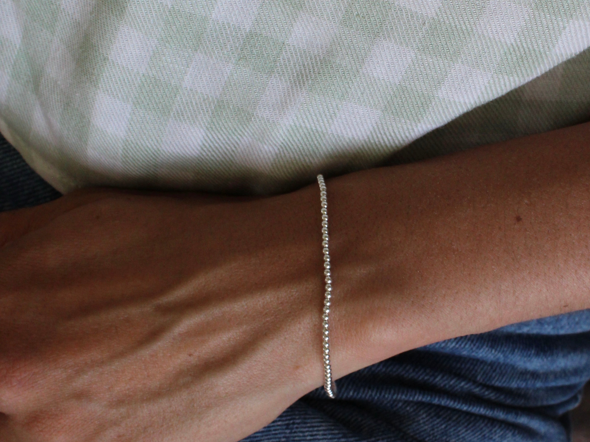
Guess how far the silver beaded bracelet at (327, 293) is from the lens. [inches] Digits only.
8.5
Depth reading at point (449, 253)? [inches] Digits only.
8.4
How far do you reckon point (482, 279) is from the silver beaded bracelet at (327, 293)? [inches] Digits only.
1.6
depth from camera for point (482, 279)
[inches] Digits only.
8.4
